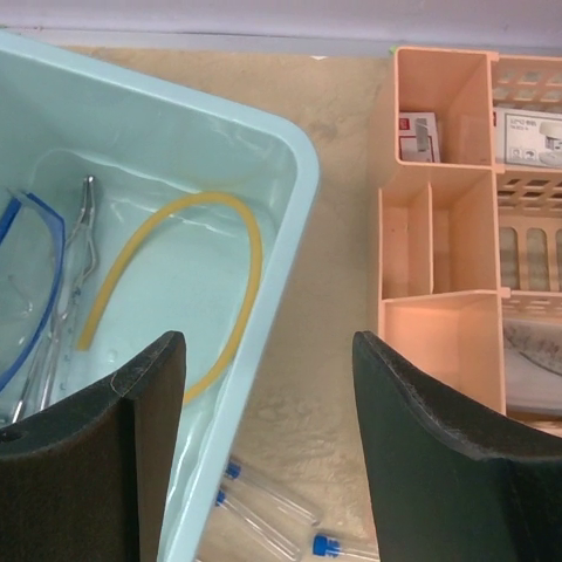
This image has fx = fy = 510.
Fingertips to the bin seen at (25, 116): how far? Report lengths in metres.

Around 0.258 m.

